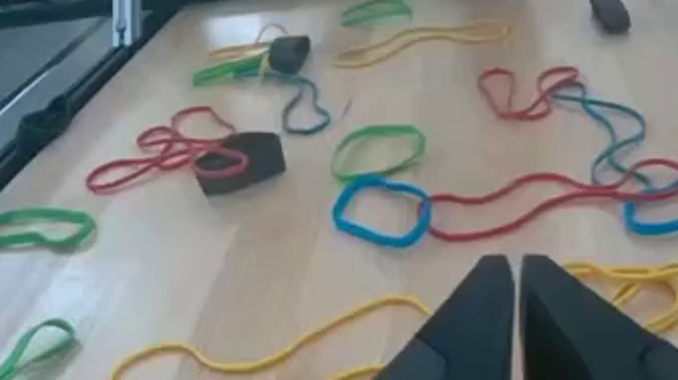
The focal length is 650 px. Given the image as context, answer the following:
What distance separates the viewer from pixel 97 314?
341 mm

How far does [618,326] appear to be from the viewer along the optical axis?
0.076 meters

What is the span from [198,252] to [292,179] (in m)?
0.072

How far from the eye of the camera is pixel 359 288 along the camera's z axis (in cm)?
30.9

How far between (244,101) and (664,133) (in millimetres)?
302

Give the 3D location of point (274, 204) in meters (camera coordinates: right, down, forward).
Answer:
(-0.035, 0.008, 0.385)

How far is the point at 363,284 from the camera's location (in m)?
0.312

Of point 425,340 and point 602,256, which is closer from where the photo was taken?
point 425,340

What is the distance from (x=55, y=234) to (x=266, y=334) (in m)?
0.176

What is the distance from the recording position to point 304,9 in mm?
669

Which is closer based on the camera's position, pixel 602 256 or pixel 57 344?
pixel 602 256

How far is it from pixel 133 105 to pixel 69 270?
206 millimetres

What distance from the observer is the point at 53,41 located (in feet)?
2.453

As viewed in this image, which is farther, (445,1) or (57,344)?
(445,1)

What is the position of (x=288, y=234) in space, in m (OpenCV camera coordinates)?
(-0.025, 0.024, 0.360)

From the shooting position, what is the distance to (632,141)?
355mm

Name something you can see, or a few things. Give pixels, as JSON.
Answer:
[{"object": "bands", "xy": [618, 272]}]

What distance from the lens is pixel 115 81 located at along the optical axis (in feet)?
1.979
